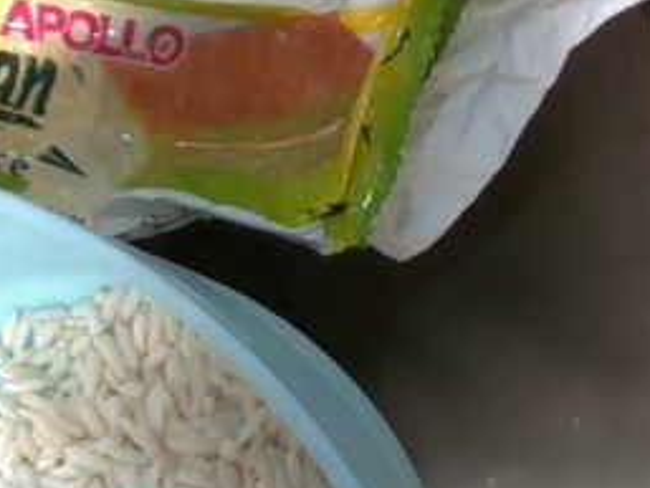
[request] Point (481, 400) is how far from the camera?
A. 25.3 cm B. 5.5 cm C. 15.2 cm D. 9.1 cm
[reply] C.
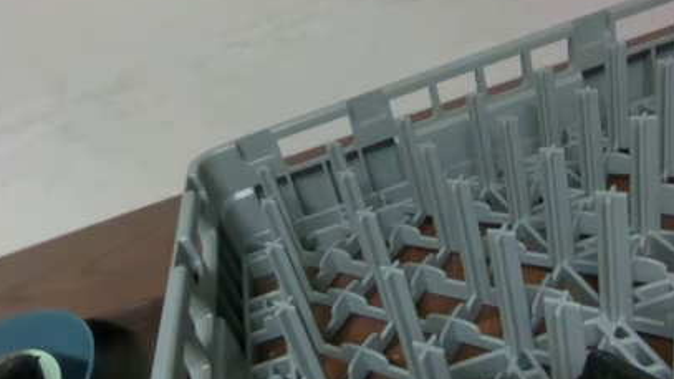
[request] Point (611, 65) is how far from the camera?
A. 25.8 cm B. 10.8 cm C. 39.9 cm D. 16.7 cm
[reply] C.
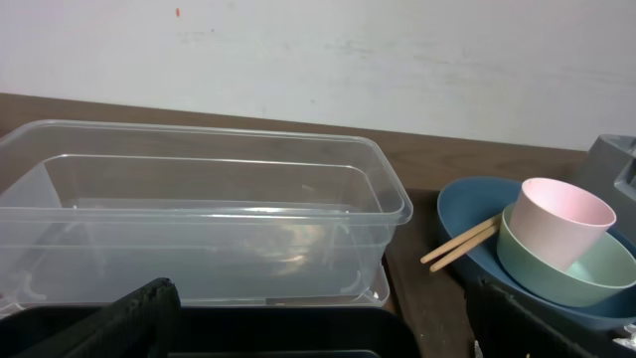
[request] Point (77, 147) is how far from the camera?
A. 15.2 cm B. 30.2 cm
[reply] B.
